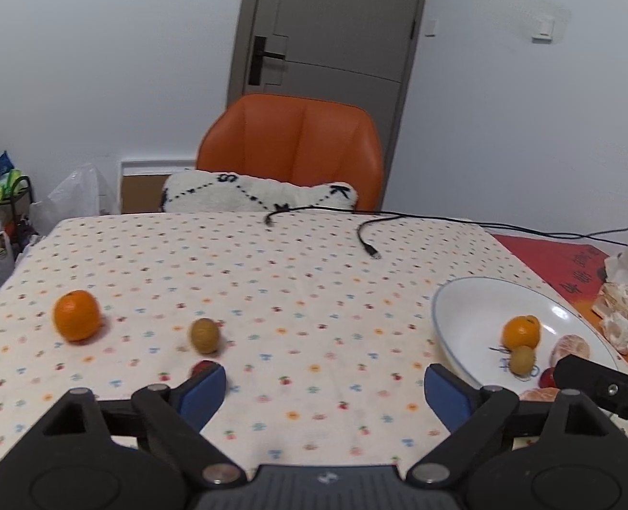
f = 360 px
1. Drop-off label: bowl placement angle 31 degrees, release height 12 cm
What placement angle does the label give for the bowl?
31 degrees
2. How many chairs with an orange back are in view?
There is one chair with an orange back.
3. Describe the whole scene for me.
A table covered with a small-patterned cloth has some round fruit-like items on it and a white bowl holding more on the right. Behind it are an orange chair with a white cushion, a grey door and pale walls. Black cables lie across the far side of the table, and a dark gripper reaches in from the bottom.
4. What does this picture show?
It shows a robot gripper in front of a table with a patterned cloth, a few fruit-like items and a white bowl, with an orange chair behind.
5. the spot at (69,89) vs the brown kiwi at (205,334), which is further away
The spot at (69,89) lies farther out.
